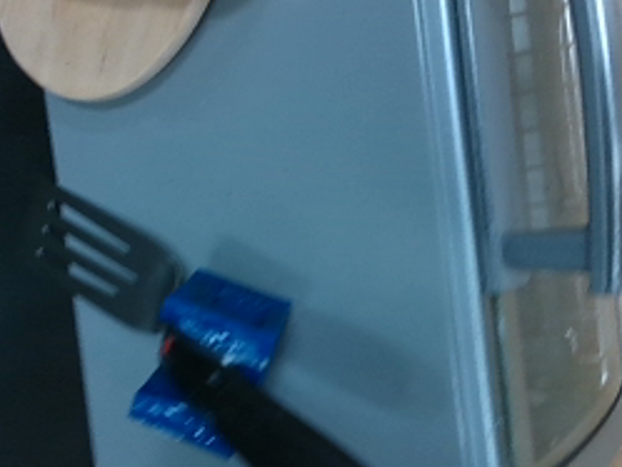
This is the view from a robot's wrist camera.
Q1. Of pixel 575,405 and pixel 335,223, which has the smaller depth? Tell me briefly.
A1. That's pixel 335,223.

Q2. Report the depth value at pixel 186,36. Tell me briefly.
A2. The camera is 295 millimeters from pixel 186,36.

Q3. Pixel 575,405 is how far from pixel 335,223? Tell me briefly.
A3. Somewhere around 152 millimeters.

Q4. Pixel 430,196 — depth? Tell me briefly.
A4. Roughly 273 millimeters from the viewpoint.

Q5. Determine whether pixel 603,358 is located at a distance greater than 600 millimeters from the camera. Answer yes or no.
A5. No

